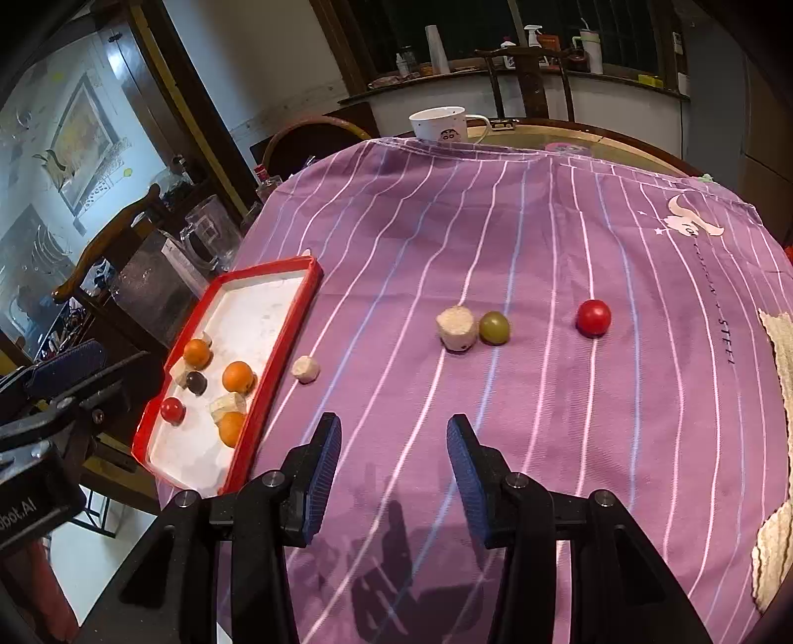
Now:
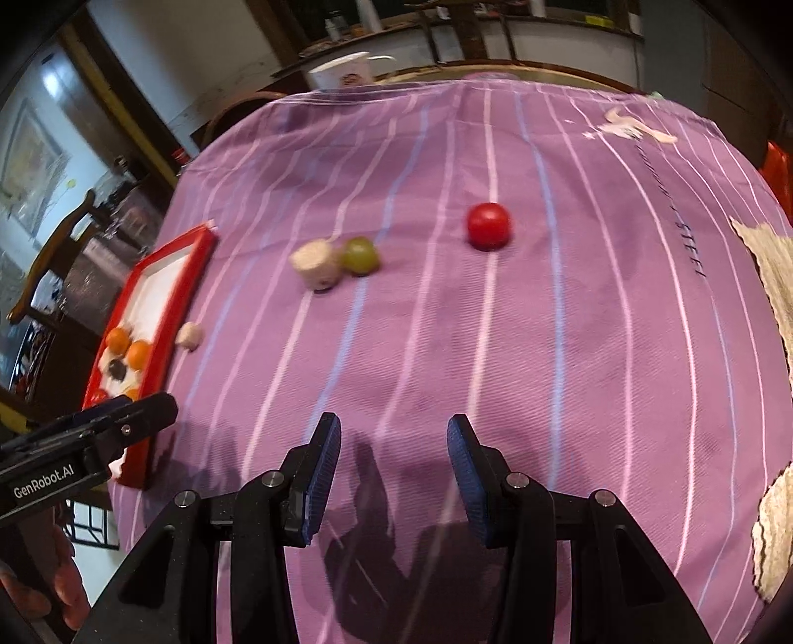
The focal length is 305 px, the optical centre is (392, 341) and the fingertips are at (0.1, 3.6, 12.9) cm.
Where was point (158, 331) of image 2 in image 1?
[270, 358]
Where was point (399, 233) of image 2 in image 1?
[521, 310]
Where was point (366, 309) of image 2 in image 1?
[500, 375]
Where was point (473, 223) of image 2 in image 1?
[585, 316]
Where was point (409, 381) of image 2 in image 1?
[538, 437]
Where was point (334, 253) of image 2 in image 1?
[475, 323]
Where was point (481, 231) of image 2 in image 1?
[591, 324]
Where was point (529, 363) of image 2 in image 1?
[617, 428]
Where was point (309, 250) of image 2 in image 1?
[451, 315]
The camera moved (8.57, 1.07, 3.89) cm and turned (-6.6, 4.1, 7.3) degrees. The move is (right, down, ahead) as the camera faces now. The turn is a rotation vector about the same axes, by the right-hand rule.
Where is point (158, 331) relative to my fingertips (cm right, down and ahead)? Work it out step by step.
Match in image 1: (270, 358)
Lens distortion: too large to triangulate
Depth by eye ~ 22.4 cm
Right of the camera ~ -21.9 cm
Down from the camera ~ -0.9 cm
Offset = (right, down, depth) - fingertips = (-21.9, -0.9, 22.4) - (0.1, 3.6, 12.9) = (-22.0, -4.5, 9.5) cm
Between the fingers? no
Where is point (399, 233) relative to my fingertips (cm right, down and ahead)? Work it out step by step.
Match in image 1: (521, 310)
Lens distortion: too large to triangulate
Depth by eye ~ 21.8 cm
Right of the camera ~ 0.5 cm
Down from the camera ~ -8.1 cm
Offset = (right, down, depth) - fingertips = (0.5, -8.1, 21.8) - (0.1, 3.6, 12.9) = (0.4, -11.7, 8.9) cm
Between the fingers? no
